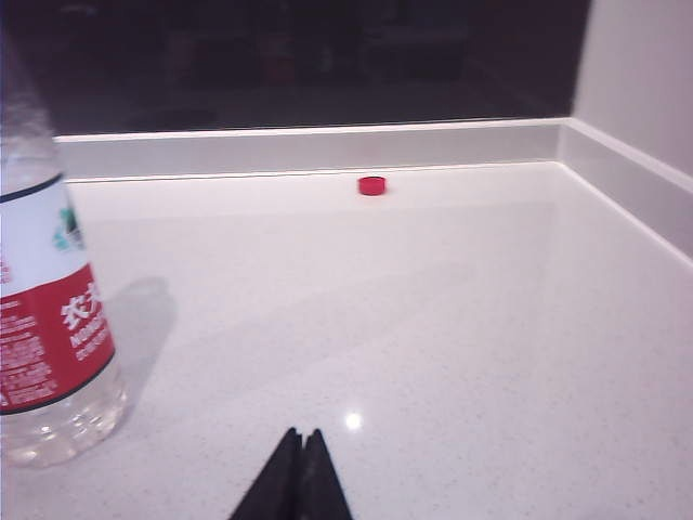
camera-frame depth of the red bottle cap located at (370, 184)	54.6 cm.
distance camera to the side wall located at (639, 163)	46.3 cm.
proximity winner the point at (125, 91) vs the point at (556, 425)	The point at (556, 425).
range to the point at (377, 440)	23.7 cm.
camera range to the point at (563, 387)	26.5 cm.
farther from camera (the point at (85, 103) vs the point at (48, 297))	The point at (85, 103).
